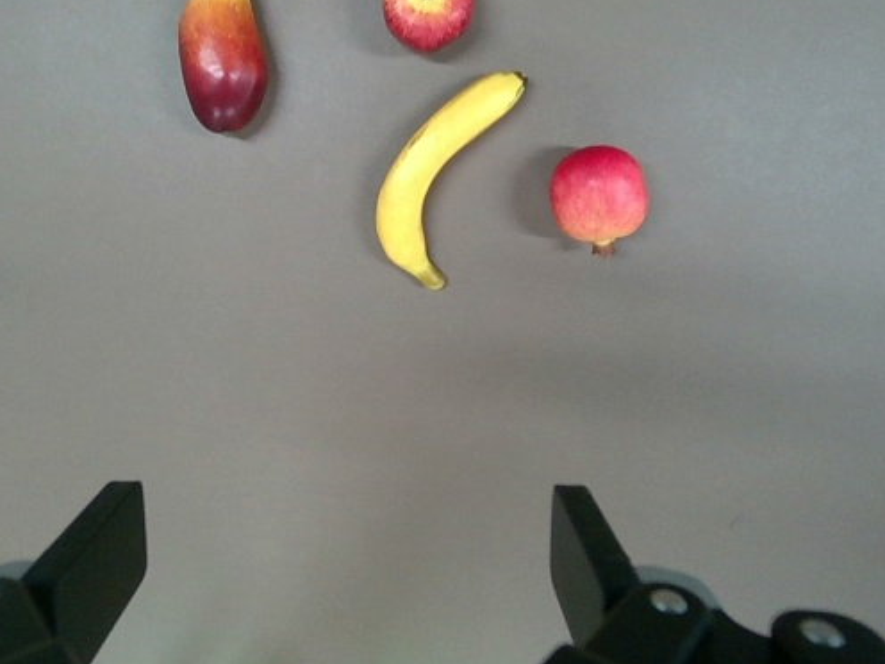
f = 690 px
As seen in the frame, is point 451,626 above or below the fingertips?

below

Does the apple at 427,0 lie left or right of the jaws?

right

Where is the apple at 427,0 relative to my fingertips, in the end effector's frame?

right 1.4 inches, up 8.8 inches, forward 14.5 inches

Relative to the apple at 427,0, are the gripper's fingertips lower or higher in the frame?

lower

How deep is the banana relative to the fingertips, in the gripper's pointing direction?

15.8 inches

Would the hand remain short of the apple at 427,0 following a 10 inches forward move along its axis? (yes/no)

yes

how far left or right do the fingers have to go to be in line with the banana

right 3.5 inches

